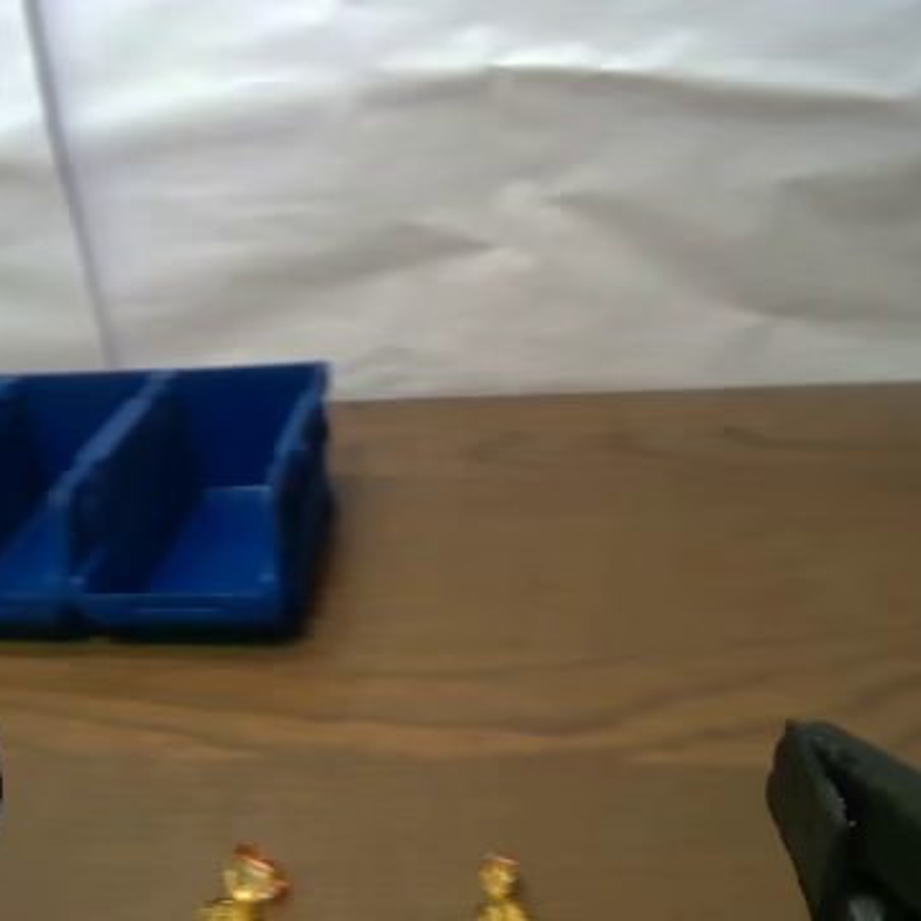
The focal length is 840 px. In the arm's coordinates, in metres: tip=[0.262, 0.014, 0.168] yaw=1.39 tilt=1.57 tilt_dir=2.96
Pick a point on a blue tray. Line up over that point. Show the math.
Blue tray: at (80, 502)
Where the gripper would land: below the picture
Offset right in the picture ~ -0.157 m
Offset up in the picture ~ 0.253 m
Picture right, in the arm's axes = (cos(yaw), sin(yaw)) = (cos(1.39), sin(1.39)) = (0.180, 0.984)
Picture up, in the arm's axes = (-sin(yaw), cos(yaw)) = (-0.984, 0.180)
Move = offset right * picture right + offset up * picture up = -0.157 * (0.180, 0.984) + 0.253 * (-0.984, 0.180) = (-0.277, -0.109) m
New position = tip + move = (0.262, 0.014) + (-0.277, -0.109) = (-0.015, -0.095) m
Distance to move = sqrt((-0.277)**2 + (-0.109)**2) = 0.298 m
Already lined up (within 0.02 m)? 0.298 >= 0.02, so no
